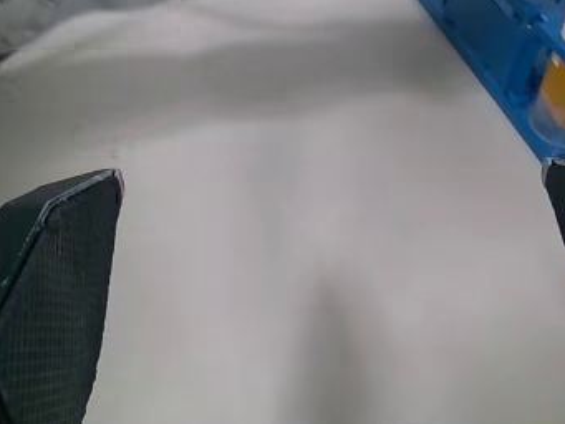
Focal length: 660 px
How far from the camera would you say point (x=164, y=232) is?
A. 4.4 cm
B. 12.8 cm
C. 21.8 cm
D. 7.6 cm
C
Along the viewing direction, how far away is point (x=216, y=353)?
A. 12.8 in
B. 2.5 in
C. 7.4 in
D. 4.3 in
C
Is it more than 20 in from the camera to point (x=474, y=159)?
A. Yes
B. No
B
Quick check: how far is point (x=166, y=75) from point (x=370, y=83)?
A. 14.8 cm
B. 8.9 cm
B
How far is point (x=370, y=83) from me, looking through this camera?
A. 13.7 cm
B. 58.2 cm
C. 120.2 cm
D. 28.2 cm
D
